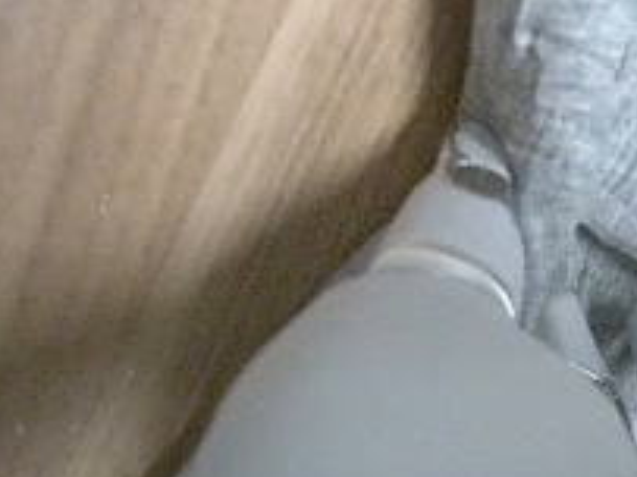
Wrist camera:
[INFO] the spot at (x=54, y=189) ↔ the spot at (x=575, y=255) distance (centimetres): 9.4
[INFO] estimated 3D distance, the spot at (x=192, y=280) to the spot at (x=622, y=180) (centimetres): 8.5
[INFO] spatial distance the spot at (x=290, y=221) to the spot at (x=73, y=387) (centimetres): 4.5
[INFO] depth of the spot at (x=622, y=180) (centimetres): 13.8
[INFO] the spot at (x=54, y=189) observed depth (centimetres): 12.1
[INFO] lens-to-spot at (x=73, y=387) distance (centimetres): 13.2
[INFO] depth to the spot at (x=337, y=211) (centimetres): 14.8
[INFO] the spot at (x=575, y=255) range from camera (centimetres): 14.6
